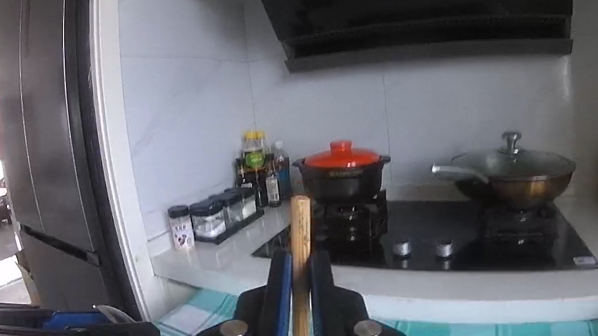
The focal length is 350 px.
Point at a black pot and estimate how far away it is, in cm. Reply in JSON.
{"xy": [324, 183], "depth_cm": 83.4}
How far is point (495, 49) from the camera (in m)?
0.818
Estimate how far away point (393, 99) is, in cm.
105.4
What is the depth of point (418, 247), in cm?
71.2
